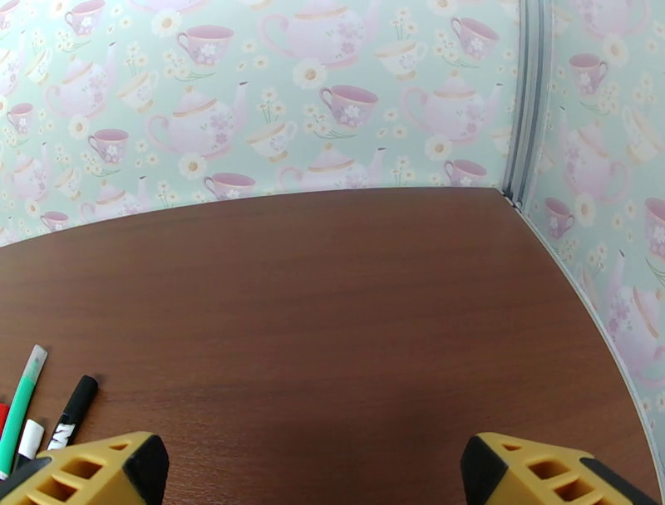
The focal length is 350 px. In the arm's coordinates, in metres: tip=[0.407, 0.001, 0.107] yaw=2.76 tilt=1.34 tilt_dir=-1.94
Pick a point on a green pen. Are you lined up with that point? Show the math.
Green pen: at (33, 369)
Going straight down, the gripper lands: below the image
Gap right in the image ≈ -0.258 m
Gap up in the image ≈ 0.073 m
Image right, in the arm's axes = (cos(yaw), sin(yaw)) = (cos(2.76), sin(2.76)) = (-0.928, 0.372)
Image up, in the arm's axes = (-sin(yaw), cos(yaw)) = (-0.372, -0.928)
Move = gap right * image right + gap up * image up = -0.258 * (-0.928, 0.372) + 0.073 * (-0.372, -0.928) = (0.212, -0.164) m
New position = tip + move = (0.407, 0.001) + (0.212, -0.164) = (0.619, -0.163) m
Distance to move = sqrt(0.212^2 + (-0.164)^2) = 0.268 m
Lined up (within 0.02 m)? 0.268 >= 0.02, so no
